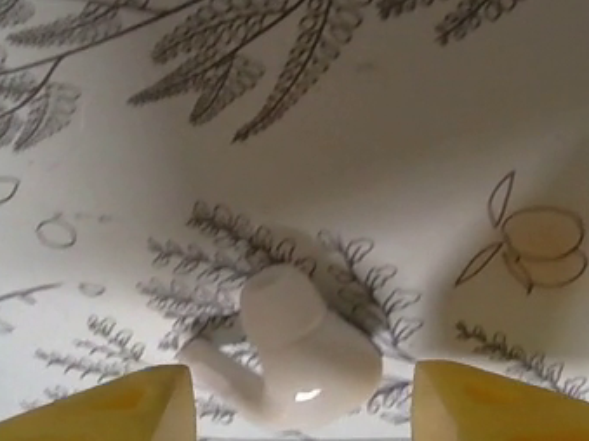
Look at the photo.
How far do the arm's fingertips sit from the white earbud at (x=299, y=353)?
0.7 cm in a straight line.
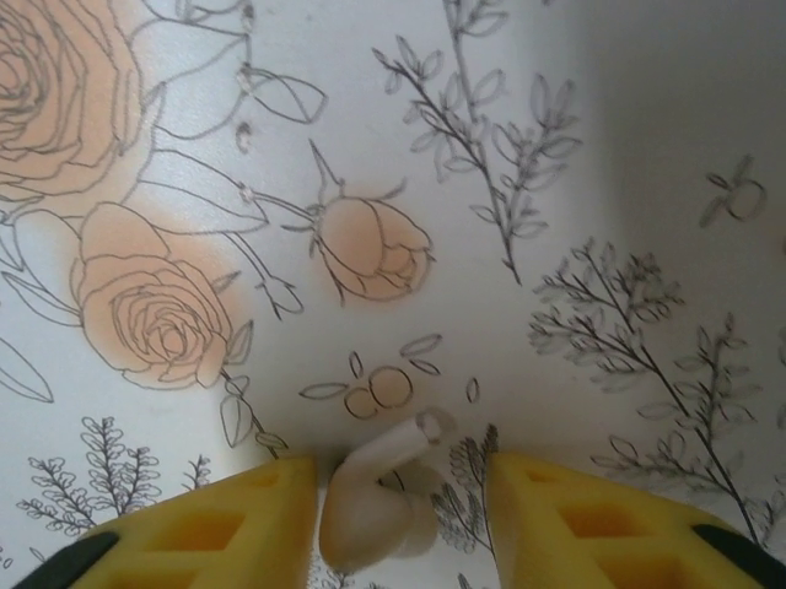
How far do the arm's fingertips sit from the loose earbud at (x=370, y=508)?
0.9 cm in a straight line.
